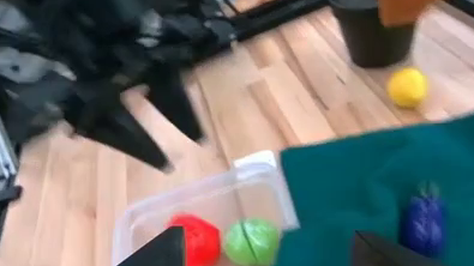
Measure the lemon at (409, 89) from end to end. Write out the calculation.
True size ~ 4.5 cm
Edges: (393, 73), (421, 101)
Size in pixels = sqrt((421 - 393)**2 + (101 - 73)**2) = 40 px
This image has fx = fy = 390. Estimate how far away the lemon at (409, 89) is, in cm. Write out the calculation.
Distance = focal length * true size / size in pixels = 390 * 4.5 / 40 = 43.9 cm
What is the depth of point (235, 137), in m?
0.53
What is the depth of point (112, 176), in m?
0.55
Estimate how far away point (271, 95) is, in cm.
56.2
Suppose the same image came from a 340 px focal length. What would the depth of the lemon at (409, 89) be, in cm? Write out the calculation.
Distance = focal length * true size / size in pixels = 340 * 4.5 / 40 = 38.2 cm
